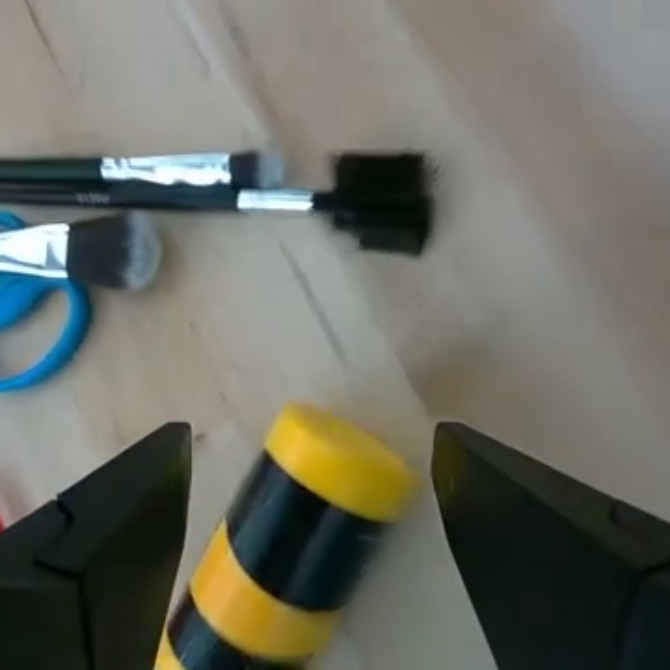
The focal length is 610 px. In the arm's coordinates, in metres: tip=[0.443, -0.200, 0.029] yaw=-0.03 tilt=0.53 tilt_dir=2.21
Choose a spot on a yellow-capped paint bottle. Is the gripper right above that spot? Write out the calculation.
Yellow-capped paint bottle: pixel (293, 540)
Spot straight below the gripper: (337, 437)
Error right in the image ≈ -0.007 m
Error up in the image ≈ -0.020 m
Image right, in the arm's axes = (cos(yaw), sin(yaw)) = (cos(-0.03), sin(-0.03)) = (1.000, -0.030)
Image up, in the arm's axes = (-sin(yaw), cos(yaw)) = (0.030, 1.000)
Move = error right × image right + error up × image up = -0.007 × (1.000, -0.030) + (-0.020) × (0.030, 1.000) = (-0.008, -0.020) m
Goal = tip + move = (0.443, -0.200) + (-0.008, -0.020) = (0.435, -0.220) m
Distance to move = √((-0.008)² + (-0.020)²) = 0.022 m
Lined up (within 0.02 m)? 0.022 ≥ 0.02, so no
